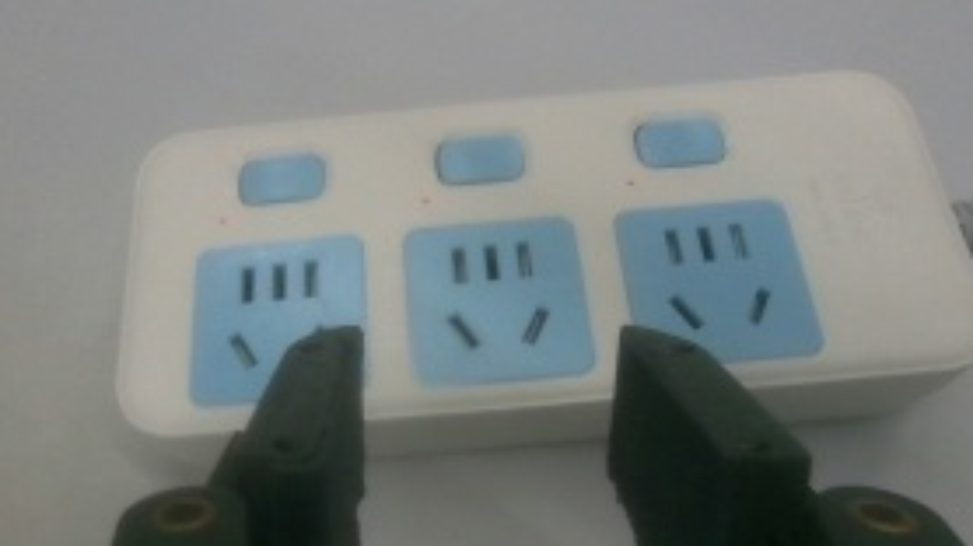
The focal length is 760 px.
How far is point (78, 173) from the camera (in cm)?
20.2
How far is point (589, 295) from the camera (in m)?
0.15
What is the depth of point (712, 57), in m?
0.21
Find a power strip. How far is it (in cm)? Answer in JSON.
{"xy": [726, 215], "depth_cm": 15.1}
